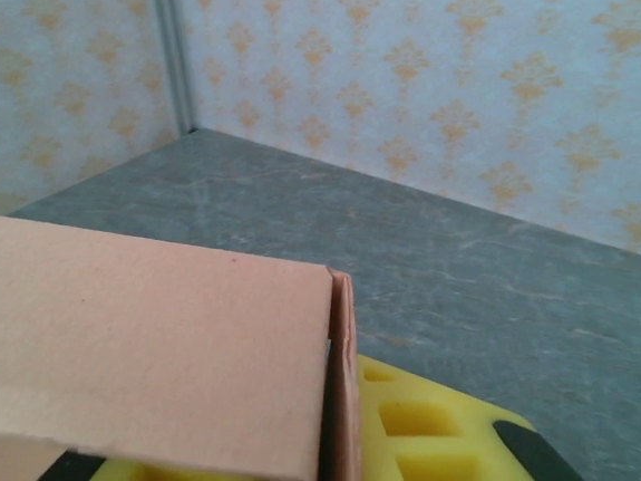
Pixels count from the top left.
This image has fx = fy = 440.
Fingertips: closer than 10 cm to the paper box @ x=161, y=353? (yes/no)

Yes.

